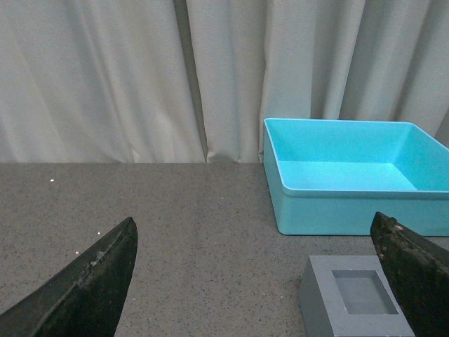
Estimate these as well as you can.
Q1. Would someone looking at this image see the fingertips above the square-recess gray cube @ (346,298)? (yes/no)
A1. Yes

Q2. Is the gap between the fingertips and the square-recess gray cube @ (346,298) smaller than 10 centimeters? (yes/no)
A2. No

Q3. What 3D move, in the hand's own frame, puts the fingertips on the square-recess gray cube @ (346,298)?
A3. 11.8 centimeters right, 19.1 centimeters down and 10.5 centimeters forward

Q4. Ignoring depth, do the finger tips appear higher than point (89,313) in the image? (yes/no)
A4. Yes

